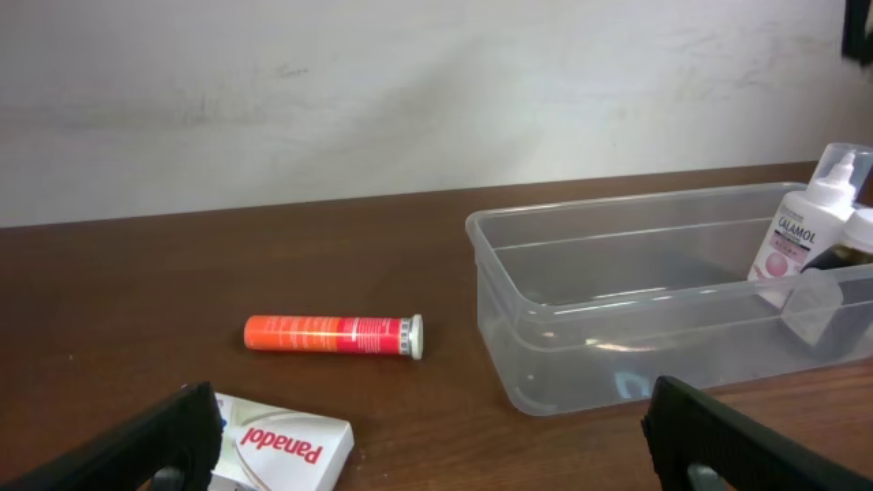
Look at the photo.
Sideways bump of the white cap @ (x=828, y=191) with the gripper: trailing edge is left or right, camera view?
left
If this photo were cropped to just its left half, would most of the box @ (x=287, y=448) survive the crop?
yes
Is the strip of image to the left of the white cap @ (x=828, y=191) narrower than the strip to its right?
no
